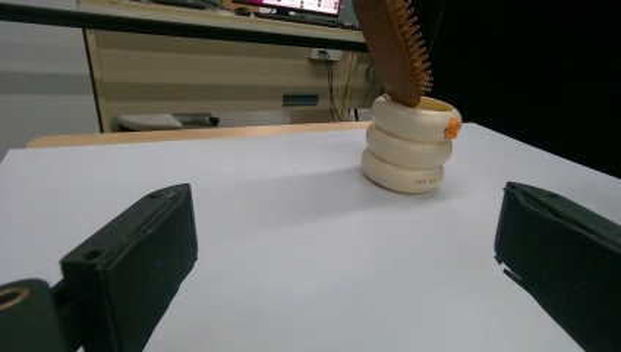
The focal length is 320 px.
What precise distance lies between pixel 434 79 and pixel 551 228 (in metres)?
1.633

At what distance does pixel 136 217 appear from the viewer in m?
0.071

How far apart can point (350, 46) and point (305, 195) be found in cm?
113.4

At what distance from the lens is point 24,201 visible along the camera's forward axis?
27.1 cm

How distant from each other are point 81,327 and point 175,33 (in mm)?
1114

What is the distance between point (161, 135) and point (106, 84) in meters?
1.004

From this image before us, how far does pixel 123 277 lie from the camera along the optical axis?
2.37 inches

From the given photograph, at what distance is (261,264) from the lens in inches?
9.49

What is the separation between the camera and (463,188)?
0.413m

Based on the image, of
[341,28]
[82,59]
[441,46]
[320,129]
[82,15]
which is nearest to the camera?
[320,129]

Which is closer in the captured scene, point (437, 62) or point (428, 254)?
point (428, 254)

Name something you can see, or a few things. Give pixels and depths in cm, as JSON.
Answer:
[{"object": "brush", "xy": [396, 47], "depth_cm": 29.4}, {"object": "cup", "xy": [407, 147], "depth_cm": 34.7}]

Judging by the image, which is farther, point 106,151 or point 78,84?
point 78,84

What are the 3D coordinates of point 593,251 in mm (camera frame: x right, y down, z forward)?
(58, 15, 65)

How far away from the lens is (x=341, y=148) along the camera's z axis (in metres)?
0.478

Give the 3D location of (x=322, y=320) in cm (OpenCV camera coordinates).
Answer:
(0.8, 9.3, 20.4)

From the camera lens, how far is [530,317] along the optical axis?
229 mm

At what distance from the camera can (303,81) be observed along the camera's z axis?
5.361 ft
